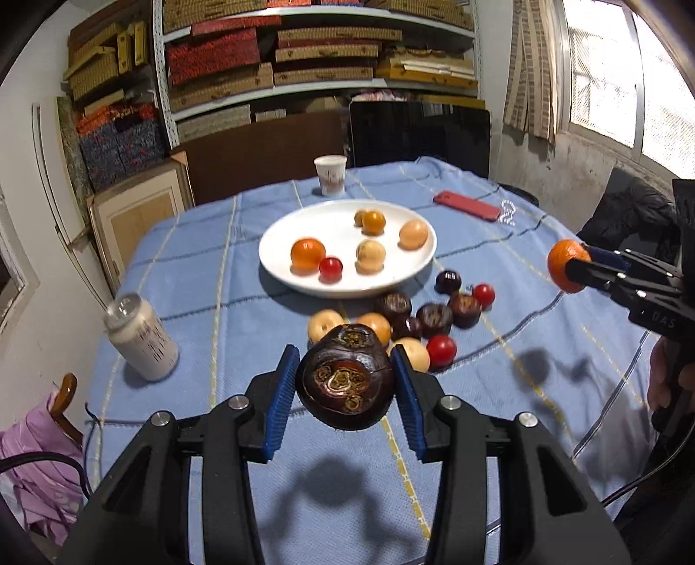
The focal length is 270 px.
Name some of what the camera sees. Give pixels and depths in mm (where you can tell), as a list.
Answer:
- dark brown water chestnut (345, 378)
- red phone (467, 205): 513 mm
- bead bracelet (508, 214)
- red cherry tomato (331, 268): 331 mm
- paper cup (331, 174): 551 mm
- white can (141, 343): 211 mm

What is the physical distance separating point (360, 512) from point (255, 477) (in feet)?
0.295

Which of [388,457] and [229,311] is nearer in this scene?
[388,457]

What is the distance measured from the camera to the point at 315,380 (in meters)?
0.102

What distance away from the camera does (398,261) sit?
1.221ft

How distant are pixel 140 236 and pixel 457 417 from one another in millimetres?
1519

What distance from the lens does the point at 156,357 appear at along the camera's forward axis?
229 mm

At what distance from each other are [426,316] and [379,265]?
0.099 meters

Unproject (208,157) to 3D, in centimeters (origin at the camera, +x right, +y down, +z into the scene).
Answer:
(-67.5, -64.3, 110.5)

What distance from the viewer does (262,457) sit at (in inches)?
2.47

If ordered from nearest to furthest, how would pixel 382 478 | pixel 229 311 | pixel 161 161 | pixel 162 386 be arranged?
1. pixel 382 478
2. pixel 162 386
3. pixel 229 311
4. pixel 161 161

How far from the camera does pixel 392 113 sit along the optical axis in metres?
1.189

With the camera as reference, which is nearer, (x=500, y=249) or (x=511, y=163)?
(x=500, y=249)

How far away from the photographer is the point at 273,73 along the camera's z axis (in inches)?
38.79

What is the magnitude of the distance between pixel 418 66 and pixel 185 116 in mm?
1289

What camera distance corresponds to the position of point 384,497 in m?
0.158

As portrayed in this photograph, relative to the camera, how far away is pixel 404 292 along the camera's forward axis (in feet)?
1.094

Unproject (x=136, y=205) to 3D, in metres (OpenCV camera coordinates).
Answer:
(-1.058, -0.412, 1.015)
